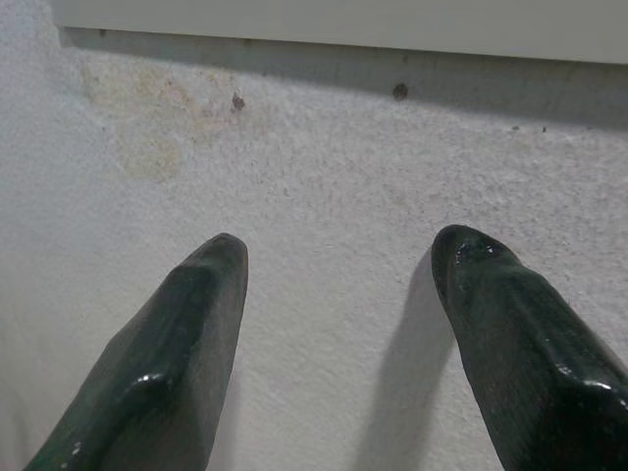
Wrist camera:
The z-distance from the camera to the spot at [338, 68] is four inches.
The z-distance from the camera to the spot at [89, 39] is six inches.
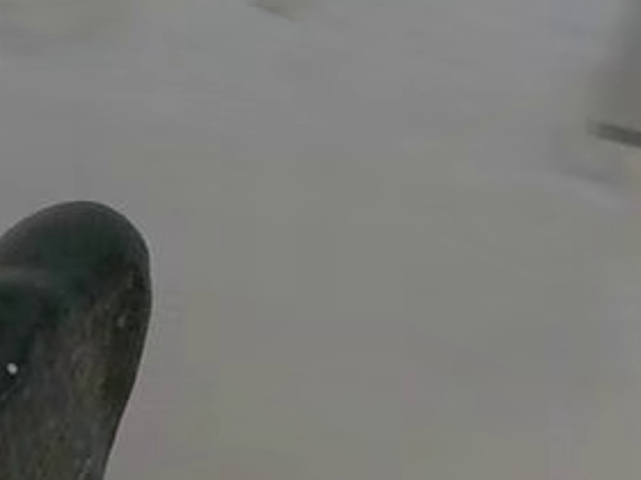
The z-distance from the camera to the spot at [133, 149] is seventeen inches.
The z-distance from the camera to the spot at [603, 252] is sixteen inches.
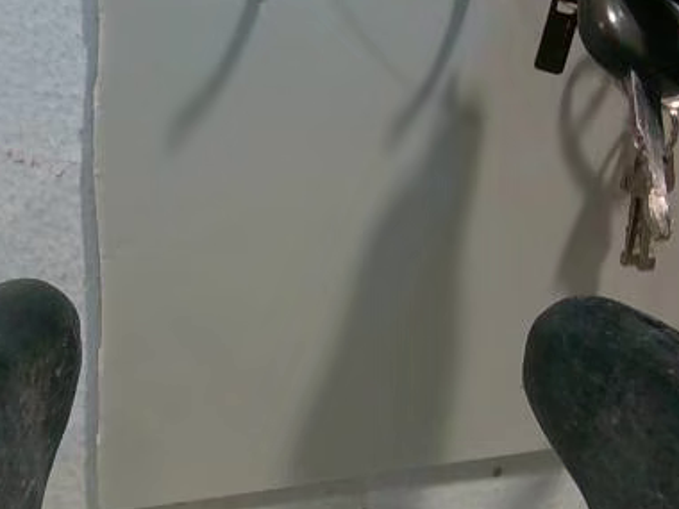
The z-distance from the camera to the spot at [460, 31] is eight inches.
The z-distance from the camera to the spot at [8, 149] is seven inches.
